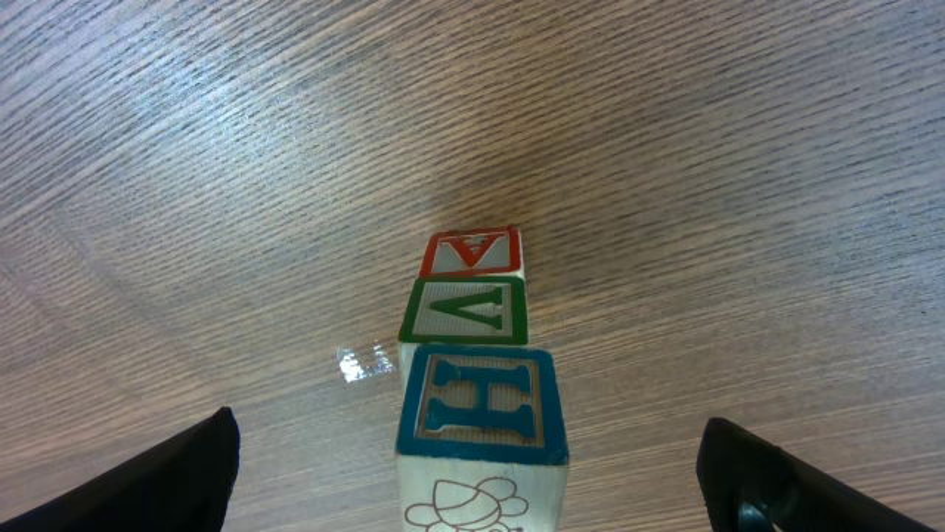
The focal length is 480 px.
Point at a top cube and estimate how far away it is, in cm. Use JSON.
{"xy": [480, 251], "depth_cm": 14.2}
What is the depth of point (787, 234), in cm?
15.3
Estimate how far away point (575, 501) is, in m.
0.225
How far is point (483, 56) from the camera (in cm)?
13.5
